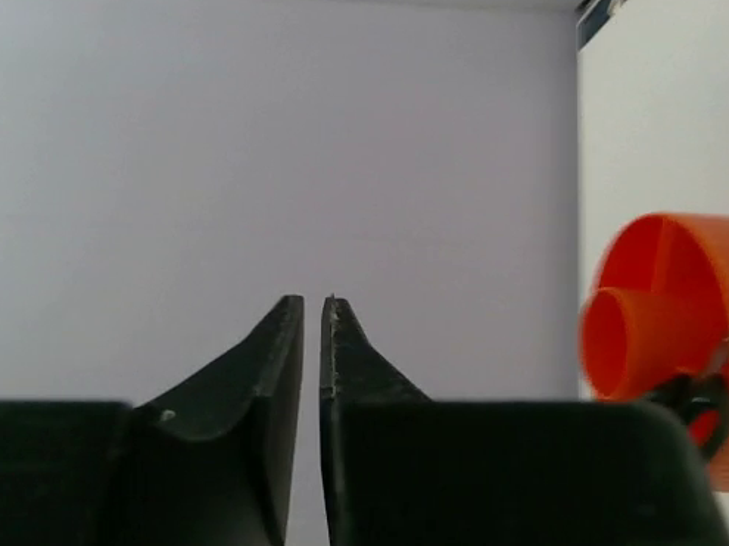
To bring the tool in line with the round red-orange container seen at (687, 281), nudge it right.
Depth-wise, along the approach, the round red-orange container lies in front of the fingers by 100 mm.
